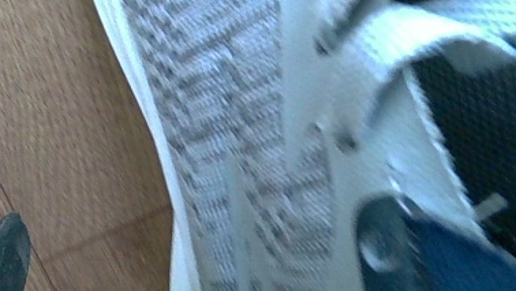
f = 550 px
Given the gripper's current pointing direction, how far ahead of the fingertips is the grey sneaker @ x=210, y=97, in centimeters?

0.9 cm

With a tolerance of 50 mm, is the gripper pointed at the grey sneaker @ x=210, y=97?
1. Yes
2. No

1

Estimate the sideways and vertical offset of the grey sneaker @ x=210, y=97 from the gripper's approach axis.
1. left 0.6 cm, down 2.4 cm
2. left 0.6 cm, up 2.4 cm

2

